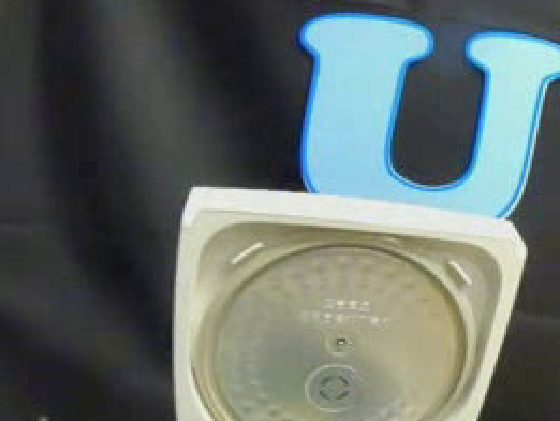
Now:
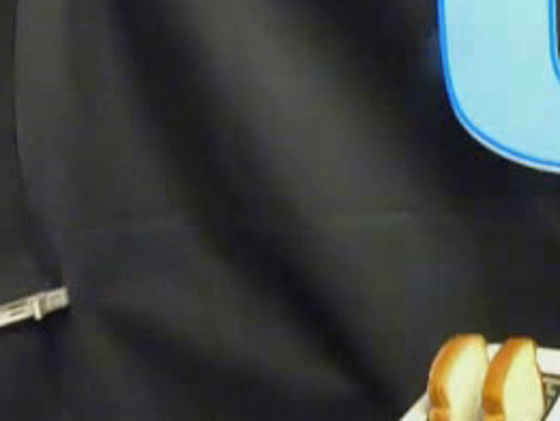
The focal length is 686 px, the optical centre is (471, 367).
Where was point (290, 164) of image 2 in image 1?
[161, 198]
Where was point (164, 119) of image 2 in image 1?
[61, 140]
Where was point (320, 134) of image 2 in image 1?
[191, 178]
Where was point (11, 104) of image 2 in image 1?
out of view
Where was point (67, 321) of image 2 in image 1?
out of view
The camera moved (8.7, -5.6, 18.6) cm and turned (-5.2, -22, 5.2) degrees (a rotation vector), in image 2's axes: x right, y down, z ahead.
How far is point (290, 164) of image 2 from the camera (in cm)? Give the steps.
Same point in image 1: (161, 198)
Lens distortion: too large to triangulate
Depth by eye ≈ 65.4 cm
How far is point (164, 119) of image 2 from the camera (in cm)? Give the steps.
Same point in image 1: (61, 140)
Lens distortion: too large to triangulate
Depth by eye ≈ 66.1 cm
